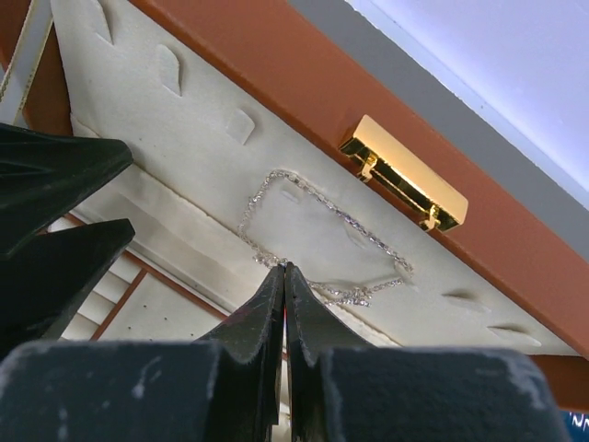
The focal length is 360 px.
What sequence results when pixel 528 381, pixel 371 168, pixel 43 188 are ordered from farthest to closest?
1. pixel 43 188
2. pixel 371 168
3. pixel 528 381

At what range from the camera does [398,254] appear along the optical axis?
0.130 m

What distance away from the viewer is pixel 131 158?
0.154 m

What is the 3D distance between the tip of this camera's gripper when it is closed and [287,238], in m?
0.019

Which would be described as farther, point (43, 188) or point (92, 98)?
point (92, 98)

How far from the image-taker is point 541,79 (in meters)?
0.347

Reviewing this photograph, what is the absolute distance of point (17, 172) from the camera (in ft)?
0.387

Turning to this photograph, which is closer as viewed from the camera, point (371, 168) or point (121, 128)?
point (371, 168)

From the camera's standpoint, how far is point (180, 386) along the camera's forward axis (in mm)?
31

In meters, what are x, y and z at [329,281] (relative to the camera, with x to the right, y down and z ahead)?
(0.017, 0.028, 0.177)

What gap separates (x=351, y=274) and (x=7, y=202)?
0.412 feet

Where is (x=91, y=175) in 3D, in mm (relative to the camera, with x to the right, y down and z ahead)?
(-75, -18, 132)

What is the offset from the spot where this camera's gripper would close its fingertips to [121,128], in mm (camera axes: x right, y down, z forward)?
(-71, -61, 5)

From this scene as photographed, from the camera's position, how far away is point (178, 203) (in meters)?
0.186

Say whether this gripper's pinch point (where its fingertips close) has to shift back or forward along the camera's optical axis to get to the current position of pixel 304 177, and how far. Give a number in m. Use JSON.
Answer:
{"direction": "back", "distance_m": 0.029}

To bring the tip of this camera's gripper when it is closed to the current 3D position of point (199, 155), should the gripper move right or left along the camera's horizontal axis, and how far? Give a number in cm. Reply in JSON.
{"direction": "left", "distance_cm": 3.3}

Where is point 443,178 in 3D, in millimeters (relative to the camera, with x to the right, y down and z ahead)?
(36, -11, 87)

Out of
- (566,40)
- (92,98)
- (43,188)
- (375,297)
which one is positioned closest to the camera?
(43,188)

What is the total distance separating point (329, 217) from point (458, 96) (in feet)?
1.050

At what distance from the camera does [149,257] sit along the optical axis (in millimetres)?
216

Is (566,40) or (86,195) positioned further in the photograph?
(566,40)

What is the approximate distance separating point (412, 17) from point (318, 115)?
1.161ft

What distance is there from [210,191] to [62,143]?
0.059 metres

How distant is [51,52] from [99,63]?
2.2 centimetres

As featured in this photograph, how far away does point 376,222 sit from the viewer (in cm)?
12.1

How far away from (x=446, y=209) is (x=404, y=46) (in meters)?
0.340

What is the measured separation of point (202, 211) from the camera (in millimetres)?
181
